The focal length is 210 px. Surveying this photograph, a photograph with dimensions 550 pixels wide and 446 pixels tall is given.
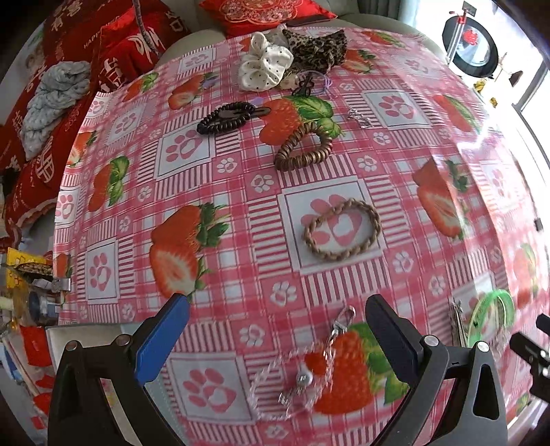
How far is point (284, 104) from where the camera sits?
0.205 metres

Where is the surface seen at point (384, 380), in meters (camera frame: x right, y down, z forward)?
(0.085, 0.116, 0.122)

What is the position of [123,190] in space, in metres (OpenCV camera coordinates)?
(-0.184, -0.052, 0.201)

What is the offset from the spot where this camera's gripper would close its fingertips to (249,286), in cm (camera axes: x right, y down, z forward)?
(-2.1, 0.5, 2.6)

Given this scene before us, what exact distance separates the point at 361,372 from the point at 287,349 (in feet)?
0.202

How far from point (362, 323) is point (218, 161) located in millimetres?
189

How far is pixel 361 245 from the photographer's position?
155mm

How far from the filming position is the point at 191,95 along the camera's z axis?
0.234 metres

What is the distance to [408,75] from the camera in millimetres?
209

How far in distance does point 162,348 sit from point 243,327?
0.264ft

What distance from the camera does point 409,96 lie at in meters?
0.194

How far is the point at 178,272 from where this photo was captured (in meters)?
0.165

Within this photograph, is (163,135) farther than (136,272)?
Yes

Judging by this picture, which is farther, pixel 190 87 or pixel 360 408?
pixel 190 87

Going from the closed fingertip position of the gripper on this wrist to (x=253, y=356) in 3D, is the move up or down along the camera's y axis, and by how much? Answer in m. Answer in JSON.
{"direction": "down", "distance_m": 0.058}

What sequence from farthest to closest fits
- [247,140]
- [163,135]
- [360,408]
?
[163,135], [247,140], [360,408]

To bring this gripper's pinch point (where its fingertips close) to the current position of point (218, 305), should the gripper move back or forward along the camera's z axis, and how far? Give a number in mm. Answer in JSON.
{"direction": "forward", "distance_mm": 24}

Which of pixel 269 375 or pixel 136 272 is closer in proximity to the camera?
pixel 269 375

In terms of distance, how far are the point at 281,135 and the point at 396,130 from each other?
0.125 m

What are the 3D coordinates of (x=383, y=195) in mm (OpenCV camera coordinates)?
(91, -34, 164)

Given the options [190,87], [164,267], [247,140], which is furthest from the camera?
[190,87]

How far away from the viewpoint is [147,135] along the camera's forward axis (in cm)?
22.3

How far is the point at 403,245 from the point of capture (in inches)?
5.93

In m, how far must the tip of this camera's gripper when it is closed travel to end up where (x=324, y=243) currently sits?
0.054

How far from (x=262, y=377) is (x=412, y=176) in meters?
0.217

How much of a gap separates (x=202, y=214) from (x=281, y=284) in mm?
90

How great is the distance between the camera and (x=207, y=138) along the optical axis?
203mm
